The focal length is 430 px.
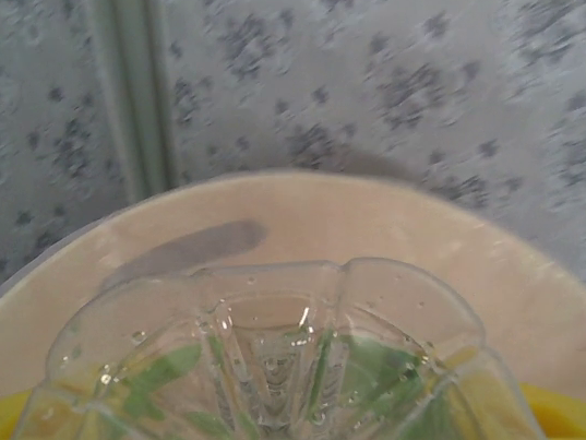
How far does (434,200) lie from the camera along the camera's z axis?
0.20 meters

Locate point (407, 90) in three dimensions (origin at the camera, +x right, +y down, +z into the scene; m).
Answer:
(0.072, -0.082, 0.272)

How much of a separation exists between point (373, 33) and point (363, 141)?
7.7 cm

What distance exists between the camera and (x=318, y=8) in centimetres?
25.7

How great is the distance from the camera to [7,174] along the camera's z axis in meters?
0.26

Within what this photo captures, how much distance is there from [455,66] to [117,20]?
219 mm

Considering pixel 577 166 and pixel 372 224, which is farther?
pixel 577 166

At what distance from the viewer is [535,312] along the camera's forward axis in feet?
0.60

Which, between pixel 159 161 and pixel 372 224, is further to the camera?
pixel 159 161

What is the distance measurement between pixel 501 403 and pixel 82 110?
31.6cm

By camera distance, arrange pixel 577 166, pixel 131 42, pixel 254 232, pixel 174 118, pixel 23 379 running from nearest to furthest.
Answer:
pixel 23 379 < pixel 254 232 < pixel 577 166 < pixel 131 42 < pixel 174 118

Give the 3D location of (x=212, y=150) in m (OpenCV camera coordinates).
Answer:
(-0.071, -0.061, 0.374)

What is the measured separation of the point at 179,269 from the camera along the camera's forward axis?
0.20m

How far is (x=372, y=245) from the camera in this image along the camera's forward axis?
0.691 ft

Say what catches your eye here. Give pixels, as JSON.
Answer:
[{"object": "clear plastic bottle", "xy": [275, 383]}]

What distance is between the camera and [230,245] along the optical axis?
204 mm

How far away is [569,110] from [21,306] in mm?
285

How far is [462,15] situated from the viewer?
232mm
